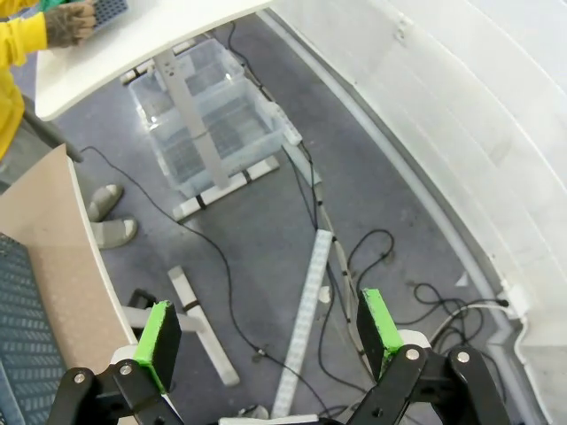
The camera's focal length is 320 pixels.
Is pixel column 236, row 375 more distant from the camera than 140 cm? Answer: no
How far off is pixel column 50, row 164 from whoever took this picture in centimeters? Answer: 43.9 cm
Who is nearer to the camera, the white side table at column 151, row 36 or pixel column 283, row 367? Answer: the white side table at column 151, row 36
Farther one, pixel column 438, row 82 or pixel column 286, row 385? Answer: pixel column 286, row 385
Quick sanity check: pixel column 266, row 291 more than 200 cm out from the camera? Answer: no
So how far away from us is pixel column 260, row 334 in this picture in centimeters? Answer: 117.1 cm
